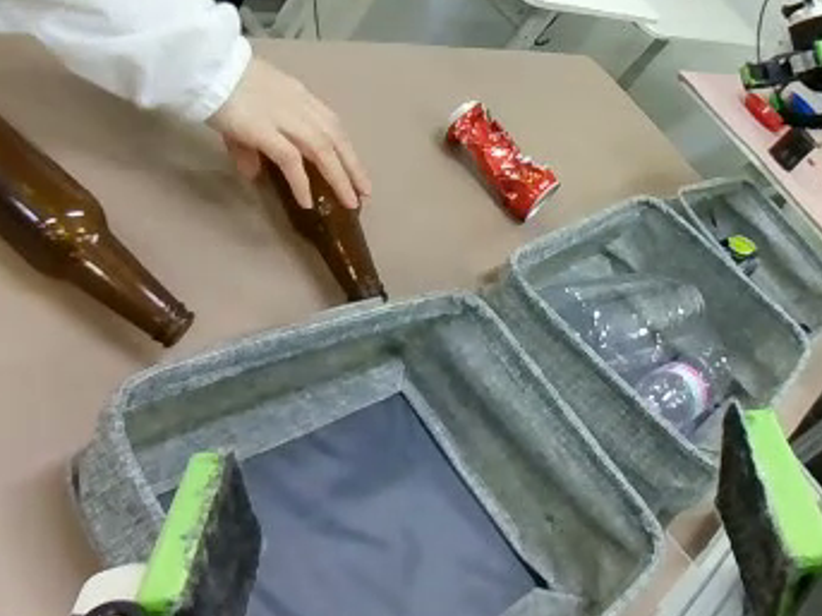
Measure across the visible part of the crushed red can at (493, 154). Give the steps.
Real span ≈ 12.1 cm
Endpoints: (453, 114), (541, 202)
Apparent span = √((541 - 453)² + (202 - 114)²) = 124 px
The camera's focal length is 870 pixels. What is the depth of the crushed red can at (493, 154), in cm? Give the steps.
Distance from the camera = focal length × real span / apparent span = 870 × 12.1 / 124 = 84.9 cm
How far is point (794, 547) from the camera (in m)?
0.10
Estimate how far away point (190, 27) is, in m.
0.52
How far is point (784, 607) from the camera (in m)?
0.10
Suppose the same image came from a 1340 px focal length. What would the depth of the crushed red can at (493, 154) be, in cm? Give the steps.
Distance from the camera = focal length × real span / apparent span = 1340 × 12.1 / 124 = 130.8 cm
